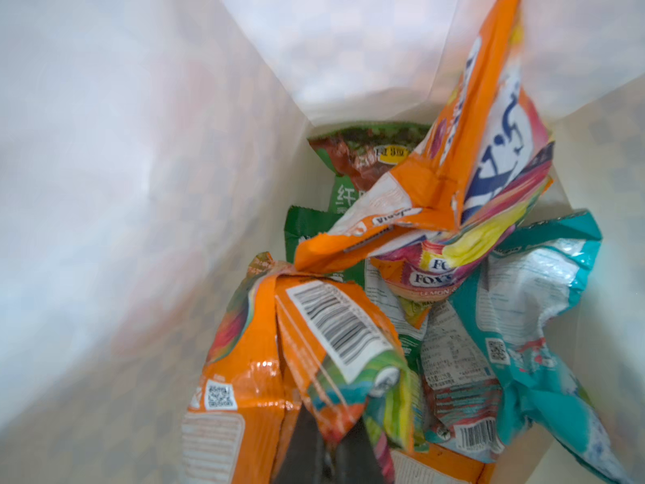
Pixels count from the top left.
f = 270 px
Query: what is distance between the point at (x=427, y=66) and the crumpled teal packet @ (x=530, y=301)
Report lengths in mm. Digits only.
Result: 135
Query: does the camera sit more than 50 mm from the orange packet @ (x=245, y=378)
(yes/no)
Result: Yes
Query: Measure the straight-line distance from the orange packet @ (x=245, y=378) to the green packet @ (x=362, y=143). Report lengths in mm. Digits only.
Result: 171
